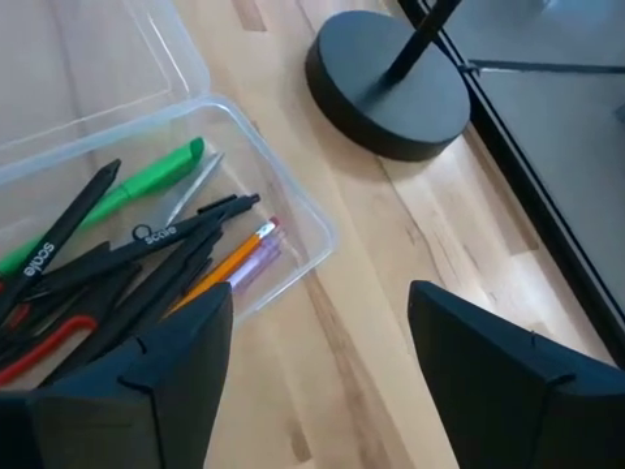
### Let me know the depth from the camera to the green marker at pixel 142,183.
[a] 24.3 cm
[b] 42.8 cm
a

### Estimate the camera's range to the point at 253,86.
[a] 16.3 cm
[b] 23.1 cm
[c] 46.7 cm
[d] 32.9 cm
d

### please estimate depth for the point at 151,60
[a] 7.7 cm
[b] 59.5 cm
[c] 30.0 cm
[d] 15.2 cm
c

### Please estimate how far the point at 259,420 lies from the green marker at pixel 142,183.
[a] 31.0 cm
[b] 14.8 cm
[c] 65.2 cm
b

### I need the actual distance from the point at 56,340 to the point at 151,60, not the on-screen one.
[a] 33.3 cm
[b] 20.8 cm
b

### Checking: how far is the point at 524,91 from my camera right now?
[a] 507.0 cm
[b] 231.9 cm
b

